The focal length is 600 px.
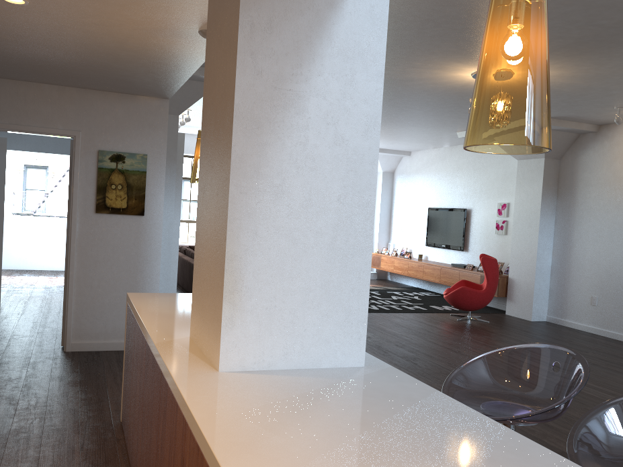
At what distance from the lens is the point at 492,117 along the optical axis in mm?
1009

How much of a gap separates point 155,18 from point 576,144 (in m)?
7.54

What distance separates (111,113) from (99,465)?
138 inches

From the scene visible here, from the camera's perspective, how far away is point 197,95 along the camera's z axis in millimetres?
7015

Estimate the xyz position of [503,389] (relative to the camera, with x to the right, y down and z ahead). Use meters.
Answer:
(0.77, 0.62, 2.39)

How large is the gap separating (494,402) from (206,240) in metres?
1.31

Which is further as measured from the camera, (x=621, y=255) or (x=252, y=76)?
(x=621, y=255)

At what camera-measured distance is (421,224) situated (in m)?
13.0

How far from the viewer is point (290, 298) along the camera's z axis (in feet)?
7.47

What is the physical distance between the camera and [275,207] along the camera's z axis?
7.34 feet

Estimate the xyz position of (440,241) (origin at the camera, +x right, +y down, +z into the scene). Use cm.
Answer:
(262, 16, 1213)

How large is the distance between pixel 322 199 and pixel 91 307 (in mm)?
4131

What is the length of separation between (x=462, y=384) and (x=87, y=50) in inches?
133

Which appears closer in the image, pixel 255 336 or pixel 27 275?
pixel 255 336

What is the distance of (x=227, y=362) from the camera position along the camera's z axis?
220 centimetres

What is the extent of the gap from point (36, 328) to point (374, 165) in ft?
18.0

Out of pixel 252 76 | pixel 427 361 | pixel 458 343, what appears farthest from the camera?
pixel 458 343

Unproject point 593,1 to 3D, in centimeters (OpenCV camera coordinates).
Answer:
(188, -155, 402)

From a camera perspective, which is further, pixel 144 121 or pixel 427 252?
pixel 427 252

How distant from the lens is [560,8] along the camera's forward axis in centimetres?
418

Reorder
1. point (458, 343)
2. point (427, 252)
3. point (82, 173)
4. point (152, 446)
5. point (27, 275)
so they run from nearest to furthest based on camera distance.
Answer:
point (152, 446) < point (82, 173) < point (458, 343) < point (27, 275) < point (427, 252)

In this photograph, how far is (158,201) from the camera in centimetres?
590

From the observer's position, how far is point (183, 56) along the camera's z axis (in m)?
4.14
